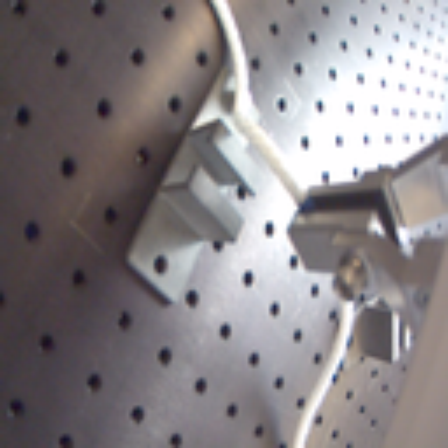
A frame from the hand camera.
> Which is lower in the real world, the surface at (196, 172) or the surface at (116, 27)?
surface at (116, 27)
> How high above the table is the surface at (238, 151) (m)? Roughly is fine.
0.03
